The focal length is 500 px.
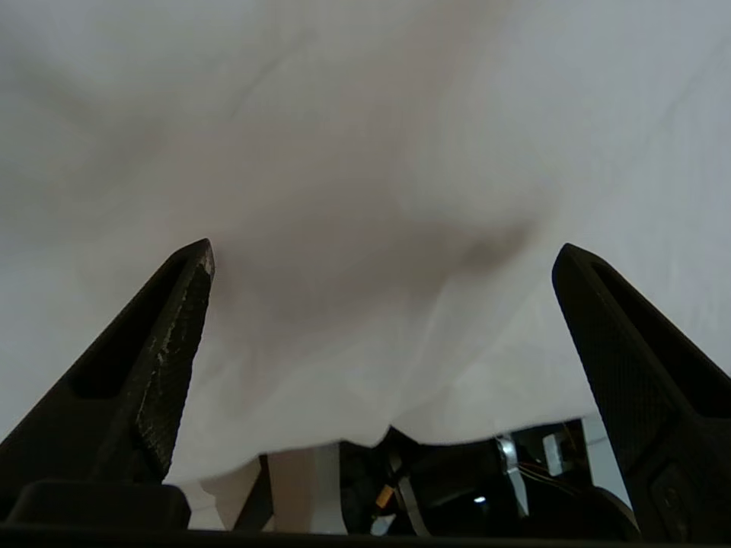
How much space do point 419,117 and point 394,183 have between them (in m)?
0.017

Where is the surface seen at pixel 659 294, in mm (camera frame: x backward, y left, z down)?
(-193, -113, 8)

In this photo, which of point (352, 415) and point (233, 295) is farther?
point (352, 415)

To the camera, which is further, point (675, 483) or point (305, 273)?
point (305, 273)

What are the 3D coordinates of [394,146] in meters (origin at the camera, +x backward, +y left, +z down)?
(-0.121, -0.007, -0.031)

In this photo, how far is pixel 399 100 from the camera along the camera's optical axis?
0.380 ft

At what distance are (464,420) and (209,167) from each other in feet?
0.498

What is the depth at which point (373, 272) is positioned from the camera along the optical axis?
0.464 feet

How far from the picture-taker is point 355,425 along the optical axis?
18.5cm

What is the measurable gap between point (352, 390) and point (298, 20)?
0.119m

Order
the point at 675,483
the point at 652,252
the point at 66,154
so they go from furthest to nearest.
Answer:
the point at 652,252, the point at 66,154, the point at 675,483

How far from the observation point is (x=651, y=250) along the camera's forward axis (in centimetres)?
17.9

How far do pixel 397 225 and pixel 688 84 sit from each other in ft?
0.320

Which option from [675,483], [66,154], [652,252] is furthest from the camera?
[652,252]

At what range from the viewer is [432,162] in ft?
0.422

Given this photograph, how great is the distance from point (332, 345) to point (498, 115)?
0.274 feet

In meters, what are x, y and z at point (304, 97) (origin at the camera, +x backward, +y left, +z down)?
(-0.105, 0.013, -0.038)

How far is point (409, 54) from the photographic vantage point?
0.112 meters

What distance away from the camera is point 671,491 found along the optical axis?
7.9 centimetres

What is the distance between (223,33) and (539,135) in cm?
8.9

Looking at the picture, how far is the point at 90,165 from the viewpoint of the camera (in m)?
0.104

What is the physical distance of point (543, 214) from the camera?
0.507ft

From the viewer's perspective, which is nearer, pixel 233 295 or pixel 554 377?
pixel 233 295
